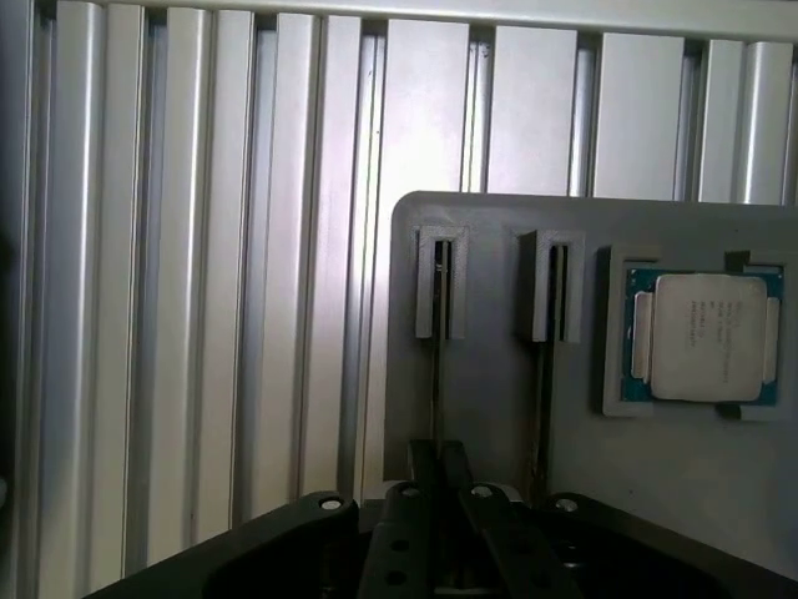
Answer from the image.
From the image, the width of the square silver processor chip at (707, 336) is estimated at 38 millimetres.
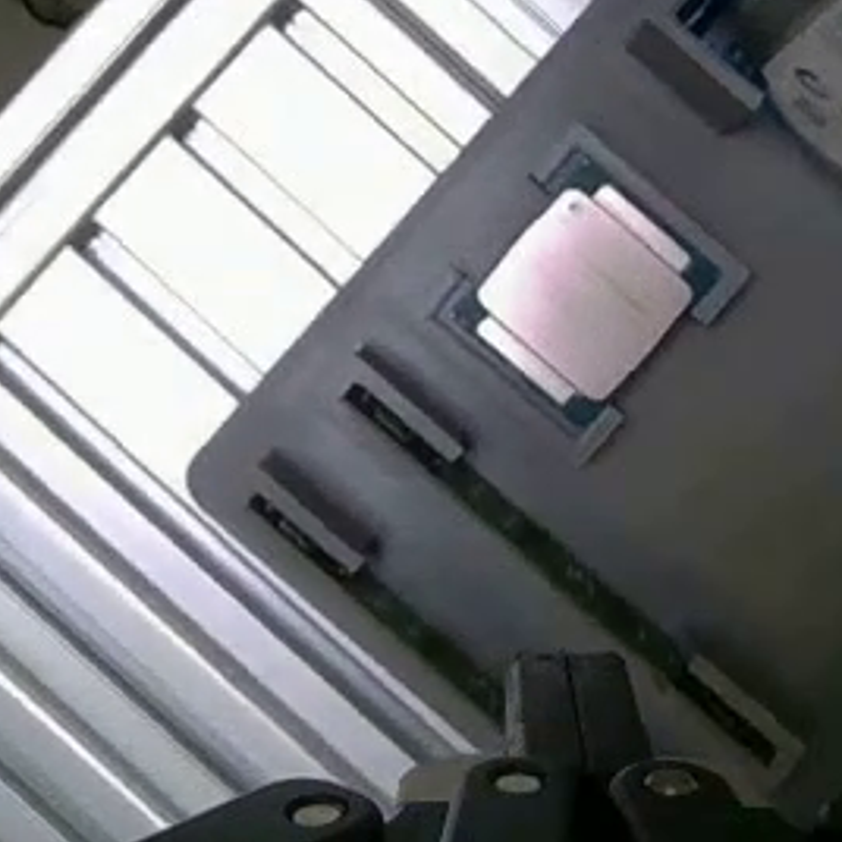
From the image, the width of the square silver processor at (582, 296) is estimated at 49 millimetres.
